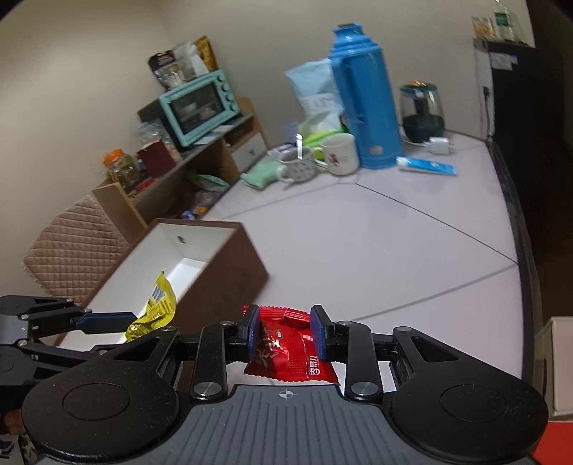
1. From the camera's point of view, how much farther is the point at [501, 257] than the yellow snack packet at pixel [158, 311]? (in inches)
~4.5 inches
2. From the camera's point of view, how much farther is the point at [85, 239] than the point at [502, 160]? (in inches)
~15.5 inches
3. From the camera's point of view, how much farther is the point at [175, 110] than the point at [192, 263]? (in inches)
~20.7 inches
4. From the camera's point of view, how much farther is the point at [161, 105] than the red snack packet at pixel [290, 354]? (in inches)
~35.0 inches
